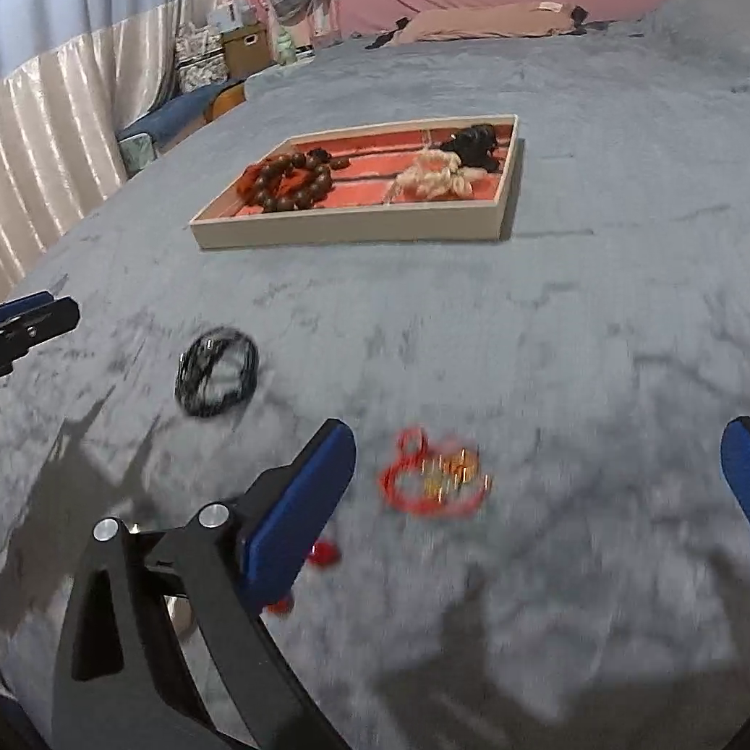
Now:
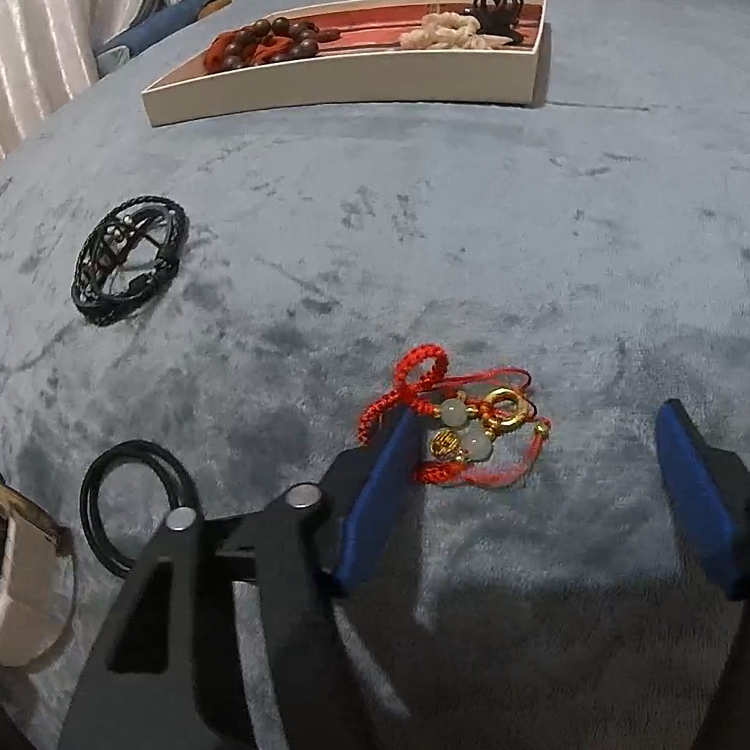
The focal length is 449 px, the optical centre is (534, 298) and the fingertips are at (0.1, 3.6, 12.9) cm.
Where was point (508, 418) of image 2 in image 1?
[466, 473]
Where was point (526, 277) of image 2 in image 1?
[483, 389]
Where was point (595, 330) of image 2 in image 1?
[523, 422]
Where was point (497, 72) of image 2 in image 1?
[471, 219]
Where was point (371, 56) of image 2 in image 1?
[374, 209]
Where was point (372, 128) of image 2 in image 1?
[380, 271]
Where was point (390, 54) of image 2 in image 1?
[389, 206]
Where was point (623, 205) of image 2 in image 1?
[555, 330]
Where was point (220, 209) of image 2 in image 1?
[278, 338]
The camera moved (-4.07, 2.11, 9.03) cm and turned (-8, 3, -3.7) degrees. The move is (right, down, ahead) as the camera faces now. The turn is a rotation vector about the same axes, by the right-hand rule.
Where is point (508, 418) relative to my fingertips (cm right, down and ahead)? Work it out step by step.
In image 1: (466, 473)
Lens distortion: too large to triangulate
Depth ≈ 12.1 cm
Right of the camera = (x - centre x) * depth / focal length = (508 - 534) * 12.1 / 449 = -0.7 cm
Down from the camera = (y - centre y) * depth / focal length = (418 - 298) * 12.1 / 449 = 3.2 cm
From the fingertips = (right, down, depth) - fingertips = (-0.7, 3.2, 12.1) - (0.1, 3.6, 12.9) = (-0.8, -0.4, -0.8) cm
Would closing now pinch that exact spot? yes
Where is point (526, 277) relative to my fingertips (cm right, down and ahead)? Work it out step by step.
In image 1: (483, 389)
Lens distortion: small
Without the rotation = (483, 389) rotated by (8, -3, 3.7) degrees = (456, 321)
Parallax in x = 456 - 526 = -70 px
Pixels from centre = 456 - 534 = -78 px
Depth = (focal length * move right - pixels from centre * move ahead) / parallax = (449 * (-4.07) - (-78) * 9.03) / (-70) = (-1827.43 - (-704.34)) / (-70) = -1123.09 / (-70) = 16.0 cm
Right of the camera = (x - centre x) * depth / focal length = (526 - 534) * 16.0 / 449 = -0.3 cm
Down from the camera = (y - centre y) * depth / focal length = (277 - 298) * 16.0 / 449 = -0.7 cm
From the fingertips = (right, down, depth) - fingertips = (-0.3, -0.7, 16.0) - (0.1, 3.6, 12.9) = (-0.4, -4.3, 3.1) cm
Would closing now pinch that exact spot? no
